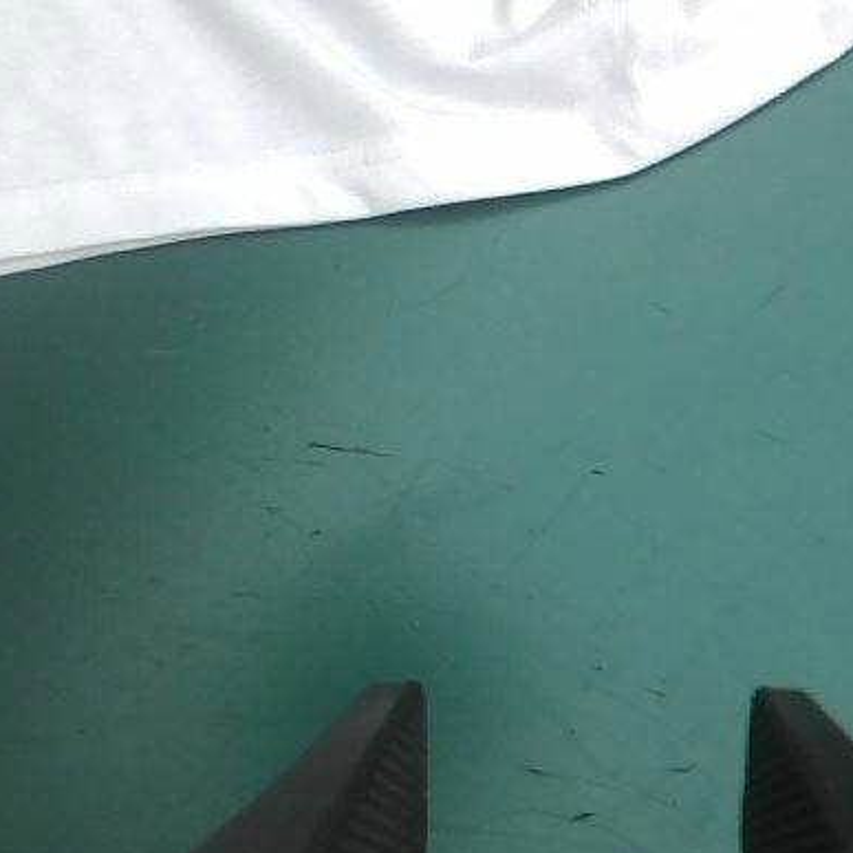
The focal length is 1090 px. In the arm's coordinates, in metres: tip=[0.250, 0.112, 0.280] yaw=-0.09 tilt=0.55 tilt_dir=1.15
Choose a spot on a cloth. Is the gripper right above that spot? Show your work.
Cloth: at (60, 131)
Where the gripper would land: (440, 689)
Offset right in the picture ≈ -0.112 m
Offset up in the picture ≈ 0.151 m
Picture right, in the arm's axes = (cos(yaw), sin(yaw)) = (cos(-0.09), sin(-0.09)) = (0.996, -0.090)
Picture up, in the arm's axes = (-sin(yaw), cos(yaw)) = (0.090, 0.996)
Move = offset right × picture right + offset up × picture up = -0.112 × (0.996, -0.090) + 0.151 × (0.090, 0.996) = (-0.098, 0.160) m
New position = tip + move = (0.250, 0.112) + (-0.098, 0.160) = (0.152, 0.272) m
Length of the move = √((-0.098)² + 0.160²) = 0.188 m
Lined up (within 0.02 m)? 0.188 ≥ 0.02, so no
